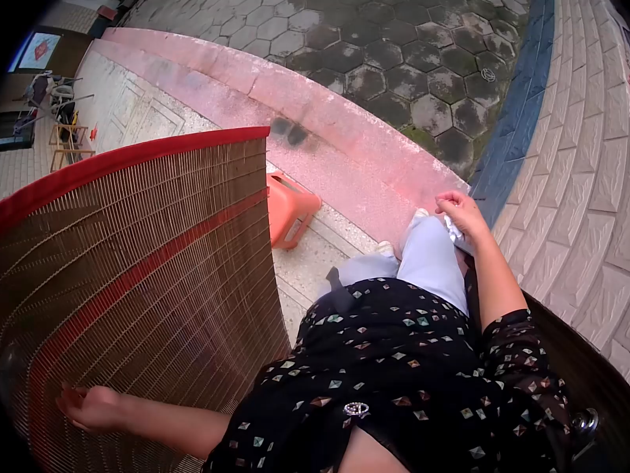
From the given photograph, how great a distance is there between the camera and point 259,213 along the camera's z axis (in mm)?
686

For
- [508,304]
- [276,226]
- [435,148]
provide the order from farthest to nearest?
1. [435,148]
2. [276,226]
3. [508,304]

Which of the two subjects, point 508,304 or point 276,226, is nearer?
point 508,304

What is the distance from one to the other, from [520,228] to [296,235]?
939mm

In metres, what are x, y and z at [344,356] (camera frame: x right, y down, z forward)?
(0.026, 0.113, 0.208)

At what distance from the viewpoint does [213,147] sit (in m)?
0.454

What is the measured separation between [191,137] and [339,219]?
88.1 centimetres

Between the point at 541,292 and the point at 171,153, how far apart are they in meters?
0.788

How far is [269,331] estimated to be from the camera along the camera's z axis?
80.7cm

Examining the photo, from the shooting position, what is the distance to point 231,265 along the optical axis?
23.02 inches

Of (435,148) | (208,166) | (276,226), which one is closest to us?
(208,166)

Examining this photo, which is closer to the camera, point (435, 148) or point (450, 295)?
point (450, 295)

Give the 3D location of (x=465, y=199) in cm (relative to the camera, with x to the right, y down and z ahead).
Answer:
(26.4, -6.9, 36.6)

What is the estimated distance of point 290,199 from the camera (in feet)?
3.109

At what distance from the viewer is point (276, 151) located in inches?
48.00

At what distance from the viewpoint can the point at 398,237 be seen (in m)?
1.120

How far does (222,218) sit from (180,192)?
14.6 cm

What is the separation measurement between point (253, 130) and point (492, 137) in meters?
1.315

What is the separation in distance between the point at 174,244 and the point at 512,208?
971 millimetres

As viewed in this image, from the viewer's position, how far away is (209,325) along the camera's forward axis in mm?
506

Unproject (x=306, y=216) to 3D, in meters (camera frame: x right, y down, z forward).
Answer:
(-0.039, -0.094, 1.123)

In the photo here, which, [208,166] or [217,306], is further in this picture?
[217,306]

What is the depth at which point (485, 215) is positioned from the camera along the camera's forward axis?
811mm
